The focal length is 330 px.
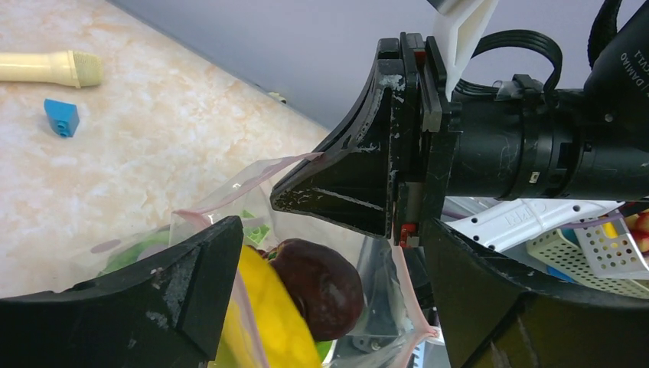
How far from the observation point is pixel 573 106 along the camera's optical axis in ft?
0.482

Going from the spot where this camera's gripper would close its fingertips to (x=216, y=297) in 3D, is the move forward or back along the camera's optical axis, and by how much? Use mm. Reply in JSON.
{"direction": "back", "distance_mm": 30}

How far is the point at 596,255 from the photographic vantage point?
23.47 inches

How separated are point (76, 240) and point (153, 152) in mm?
147

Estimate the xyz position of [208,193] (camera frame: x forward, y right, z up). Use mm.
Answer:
(466, -171, -13)

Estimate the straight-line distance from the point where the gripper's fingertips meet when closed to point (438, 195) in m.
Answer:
0.054

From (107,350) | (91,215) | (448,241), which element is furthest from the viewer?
(91,215)

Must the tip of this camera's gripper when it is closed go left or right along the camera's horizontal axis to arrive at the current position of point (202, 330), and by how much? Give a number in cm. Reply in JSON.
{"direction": "left", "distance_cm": 4.1}

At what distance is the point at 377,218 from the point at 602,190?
0.112 metres

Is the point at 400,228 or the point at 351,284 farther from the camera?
the point at 351,284

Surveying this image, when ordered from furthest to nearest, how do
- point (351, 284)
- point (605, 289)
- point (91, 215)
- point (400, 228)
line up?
point (605, 289) > point (91, 215) > point (351, 284) > point (400, 228)

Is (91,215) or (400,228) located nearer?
(400,228)

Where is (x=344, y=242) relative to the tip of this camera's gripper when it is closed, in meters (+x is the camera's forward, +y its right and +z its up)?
(0.372, 0.023, -0.073)

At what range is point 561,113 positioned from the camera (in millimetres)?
149

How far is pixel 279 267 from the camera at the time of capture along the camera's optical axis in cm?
23.9

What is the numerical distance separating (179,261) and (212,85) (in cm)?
54.5

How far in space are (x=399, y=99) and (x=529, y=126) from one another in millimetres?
62

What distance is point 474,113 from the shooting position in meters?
0.156

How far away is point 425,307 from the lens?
380 mm

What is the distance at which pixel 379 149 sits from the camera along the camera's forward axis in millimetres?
168

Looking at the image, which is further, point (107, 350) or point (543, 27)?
point (543, 27)

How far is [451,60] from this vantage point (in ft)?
0.432

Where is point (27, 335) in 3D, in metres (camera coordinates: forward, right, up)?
(0.050, -0.046, -0.023)

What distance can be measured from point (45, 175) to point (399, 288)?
1.393 ft

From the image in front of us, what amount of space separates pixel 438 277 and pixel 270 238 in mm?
368

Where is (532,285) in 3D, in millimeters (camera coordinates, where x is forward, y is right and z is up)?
(75, 46, -23)

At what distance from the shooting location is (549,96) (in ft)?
0.498
